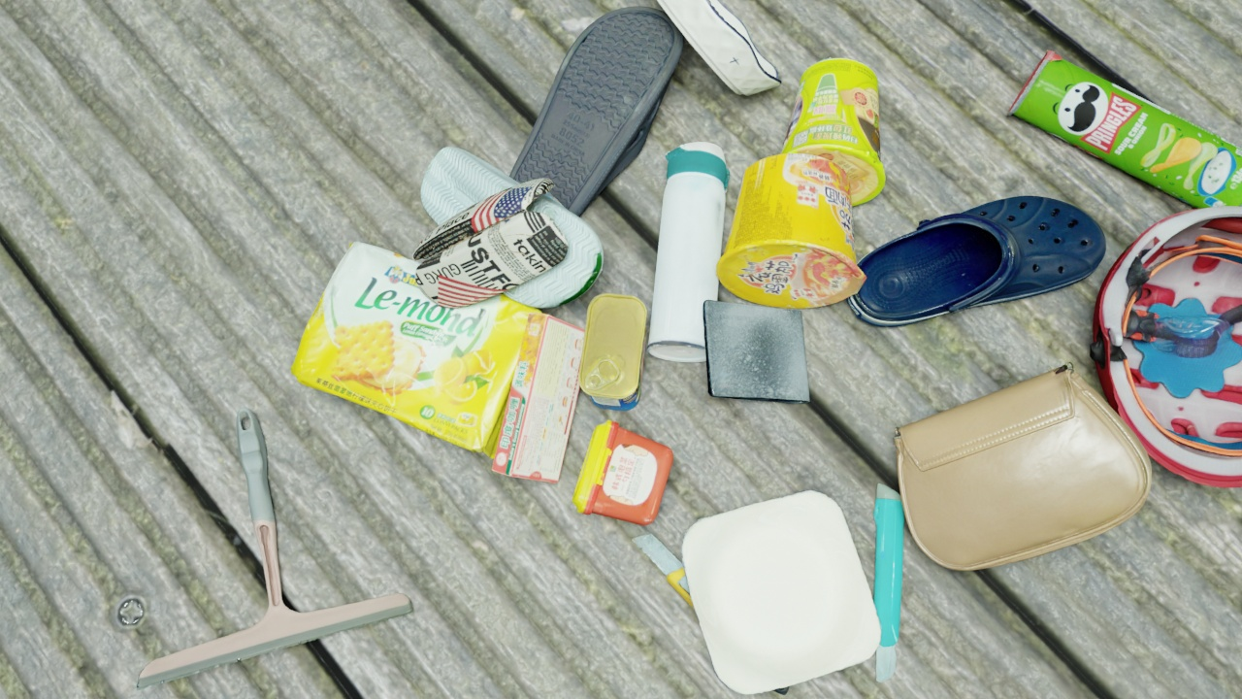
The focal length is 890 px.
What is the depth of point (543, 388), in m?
0.853
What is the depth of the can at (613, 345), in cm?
87.8
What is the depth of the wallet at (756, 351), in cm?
87.5
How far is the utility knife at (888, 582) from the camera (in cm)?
84.2
